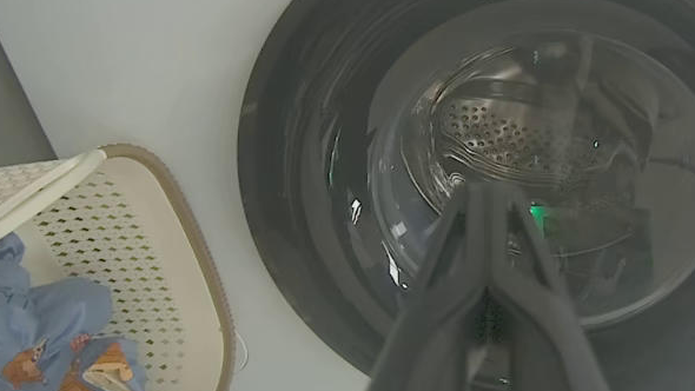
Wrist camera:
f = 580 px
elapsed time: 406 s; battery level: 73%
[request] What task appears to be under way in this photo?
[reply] Doing the laundry
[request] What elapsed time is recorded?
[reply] The recorded elapsed time is 406 s.
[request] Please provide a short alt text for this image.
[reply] A gripper points towards the glass door of a front-loading appliance, with a cream basket of blue fabric to the left.
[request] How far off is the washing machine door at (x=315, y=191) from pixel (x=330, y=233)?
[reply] About 4.3 centimeters
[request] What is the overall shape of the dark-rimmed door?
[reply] Round
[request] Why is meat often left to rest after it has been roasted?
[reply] Resting allows the juices to redistribute, so that the meat stays moist when it is carved.
